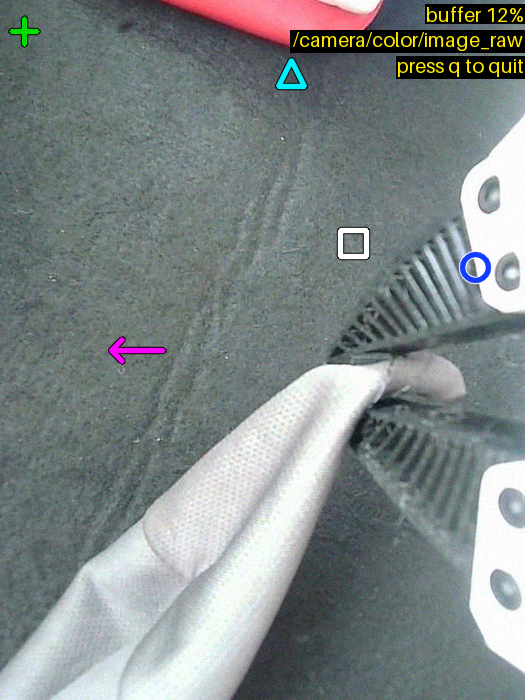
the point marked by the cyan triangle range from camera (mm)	199
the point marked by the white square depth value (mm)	189
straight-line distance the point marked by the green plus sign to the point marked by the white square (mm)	155
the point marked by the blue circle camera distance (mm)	82
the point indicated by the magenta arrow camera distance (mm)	179
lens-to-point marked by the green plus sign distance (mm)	196
